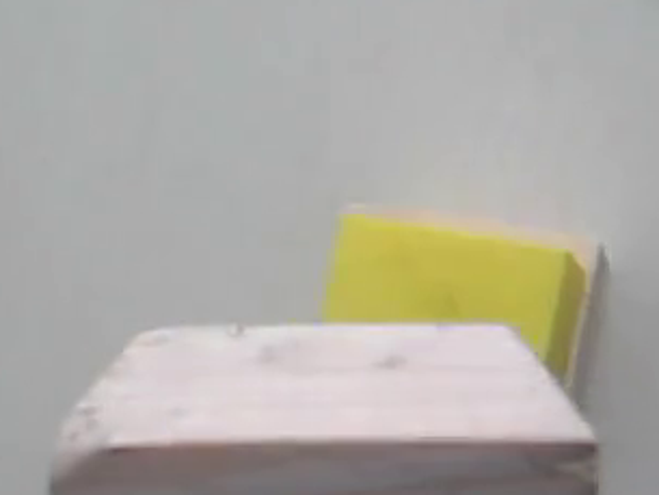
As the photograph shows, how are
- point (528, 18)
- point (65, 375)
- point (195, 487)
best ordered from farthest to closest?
1. point (65, 375)
2. point (528, 18)
3. point (195, 487)

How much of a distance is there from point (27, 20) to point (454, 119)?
0.199m

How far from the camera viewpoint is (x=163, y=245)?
1.456 feet

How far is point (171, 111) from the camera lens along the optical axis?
451mm

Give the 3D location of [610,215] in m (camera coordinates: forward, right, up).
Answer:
(0.393, 0.103, 0.012)

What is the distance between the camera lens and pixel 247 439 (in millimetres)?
87

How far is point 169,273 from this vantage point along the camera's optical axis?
17.38 inches

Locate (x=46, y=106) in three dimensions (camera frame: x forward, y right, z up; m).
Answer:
(0.469, -0.123, 0.061)

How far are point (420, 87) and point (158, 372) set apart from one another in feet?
1.073

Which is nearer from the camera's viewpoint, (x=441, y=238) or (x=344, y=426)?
(x=344, y=426)

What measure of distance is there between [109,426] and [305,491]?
18mm

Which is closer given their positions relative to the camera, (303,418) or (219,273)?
(303,418)

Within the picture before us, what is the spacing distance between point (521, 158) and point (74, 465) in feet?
1.104

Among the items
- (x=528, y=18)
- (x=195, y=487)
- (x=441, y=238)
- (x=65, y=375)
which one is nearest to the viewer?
(x=195, y=487)

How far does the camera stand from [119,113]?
1.503 ft

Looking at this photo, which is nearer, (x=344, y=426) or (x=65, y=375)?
(x=344, y=426)

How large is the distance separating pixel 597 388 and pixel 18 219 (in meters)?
0.254

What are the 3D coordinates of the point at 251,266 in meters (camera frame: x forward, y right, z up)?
(0.431, -0.032, -0.008)

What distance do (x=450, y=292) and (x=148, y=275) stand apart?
207 mm

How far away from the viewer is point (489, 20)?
0.417 metres

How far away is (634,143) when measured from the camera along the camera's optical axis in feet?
1.295

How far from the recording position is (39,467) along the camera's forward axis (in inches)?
17.58

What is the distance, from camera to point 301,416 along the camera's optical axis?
9.4 centimetres
